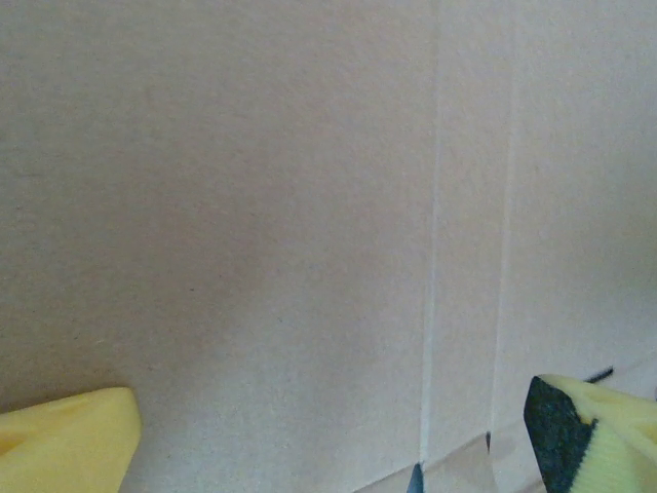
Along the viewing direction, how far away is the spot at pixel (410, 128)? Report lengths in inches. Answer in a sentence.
In this image, the depth of the spot at pixel (410, 128) is roughly 4.8in.
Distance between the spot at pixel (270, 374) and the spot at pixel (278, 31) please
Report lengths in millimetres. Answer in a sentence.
From the spot at pixel (270, 374) to the spot at pixel (278, 31) it is 90mm.
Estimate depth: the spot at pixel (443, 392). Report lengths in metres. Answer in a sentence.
The spot at pixel (443, 392) appears at a camera distance of 0.151m.
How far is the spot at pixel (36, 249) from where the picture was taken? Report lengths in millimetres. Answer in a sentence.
Measured from the camera, the spot at pixel (36, 249) is 83mm away.
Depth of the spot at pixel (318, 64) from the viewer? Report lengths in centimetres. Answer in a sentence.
The spot at pixel (318, 64) sits 10.4cm from the camera.
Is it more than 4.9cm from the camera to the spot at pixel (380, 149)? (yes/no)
Yes
